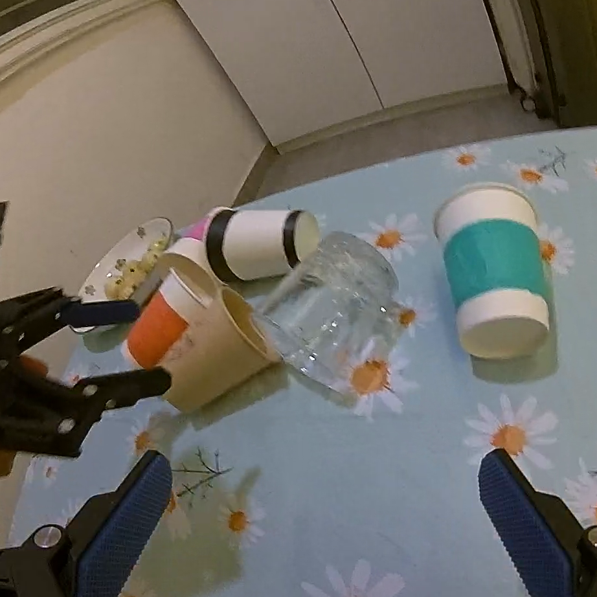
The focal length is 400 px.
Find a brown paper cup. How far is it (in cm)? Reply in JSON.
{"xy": [221, 348], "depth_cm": 27.5}
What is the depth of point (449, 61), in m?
1.115
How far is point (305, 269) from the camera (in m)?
0.256
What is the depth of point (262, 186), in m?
1.481
